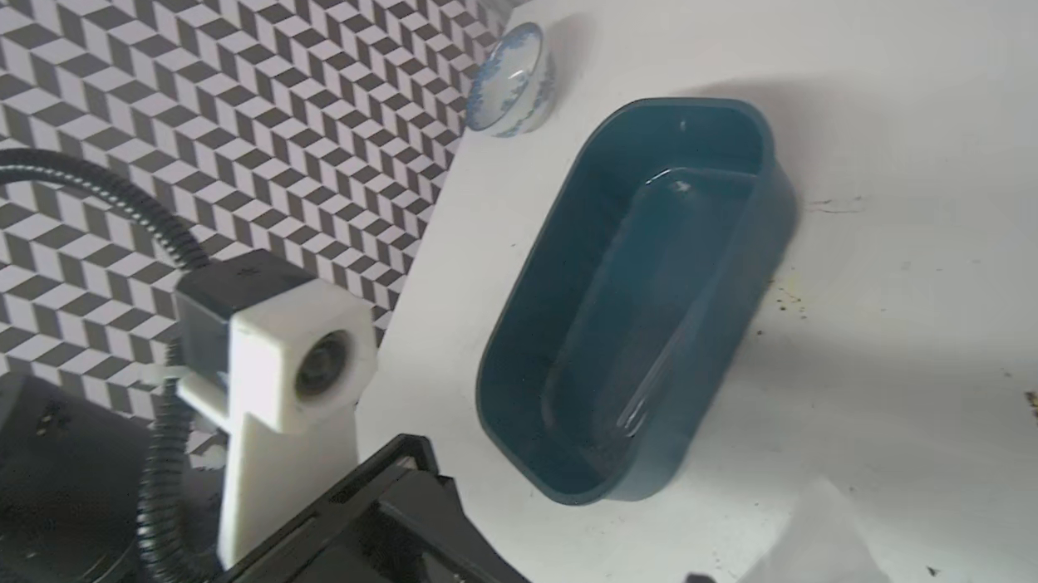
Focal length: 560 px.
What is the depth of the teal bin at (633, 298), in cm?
38.9
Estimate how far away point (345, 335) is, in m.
0.16
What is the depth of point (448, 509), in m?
0.18
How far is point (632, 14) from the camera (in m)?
0.55
